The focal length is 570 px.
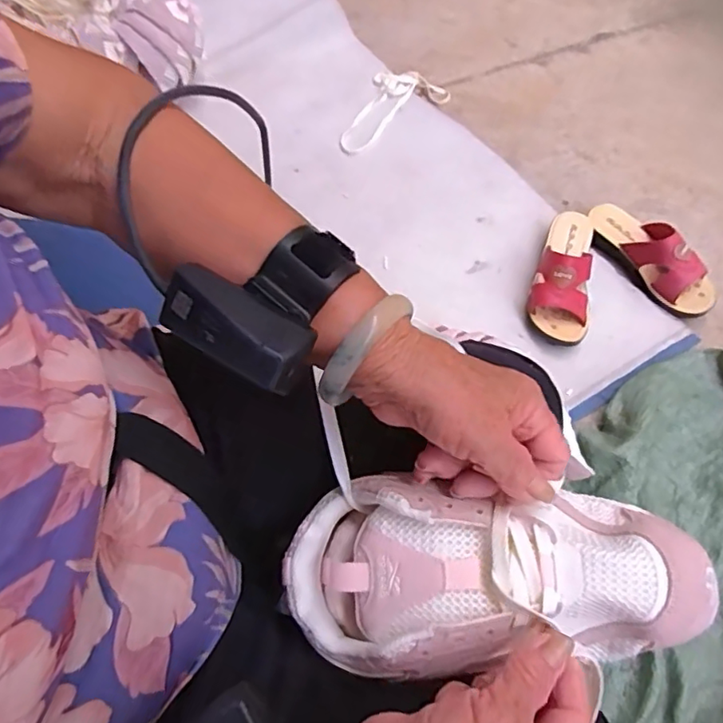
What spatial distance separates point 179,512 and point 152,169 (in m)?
0.18

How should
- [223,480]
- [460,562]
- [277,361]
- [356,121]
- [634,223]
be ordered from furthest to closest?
[356,121]
[634,223]
[223,480]
[460,562]
[277,361]

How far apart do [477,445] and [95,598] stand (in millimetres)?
192

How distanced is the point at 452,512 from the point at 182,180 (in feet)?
0.71

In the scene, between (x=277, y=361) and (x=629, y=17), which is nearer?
(x=277, y=361)

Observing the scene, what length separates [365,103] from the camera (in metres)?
1.15

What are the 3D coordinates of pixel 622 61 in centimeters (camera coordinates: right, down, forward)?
(50.3, -57.3, 114.5)

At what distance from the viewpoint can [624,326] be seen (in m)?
0.86

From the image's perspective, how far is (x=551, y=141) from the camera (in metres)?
1.08

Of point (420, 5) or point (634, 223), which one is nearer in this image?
point (634, 223)

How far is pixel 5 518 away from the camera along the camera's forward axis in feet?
0.64

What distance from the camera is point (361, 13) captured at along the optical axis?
1.24 meters

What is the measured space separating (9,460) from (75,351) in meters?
0.06

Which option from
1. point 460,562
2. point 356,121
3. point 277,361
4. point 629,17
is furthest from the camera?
point 629,17

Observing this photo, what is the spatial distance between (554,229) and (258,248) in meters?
0.76

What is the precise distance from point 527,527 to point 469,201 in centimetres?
81.4

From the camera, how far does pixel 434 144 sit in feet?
3.56

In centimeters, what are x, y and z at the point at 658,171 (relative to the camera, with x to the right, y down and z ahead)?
(50.5, -32.0, 100.1)

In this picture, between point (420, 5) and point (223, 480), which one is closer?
point (223, 480)

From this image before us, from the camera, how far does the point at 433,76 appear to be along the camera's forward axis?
46.02 inches

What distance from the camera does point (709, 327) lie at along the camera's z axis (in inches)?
33.68

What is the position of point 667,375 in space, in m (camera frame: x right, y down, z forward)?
(0.424, 0.022, 0.798)

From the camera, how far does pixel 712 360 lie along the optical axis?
0.82 m
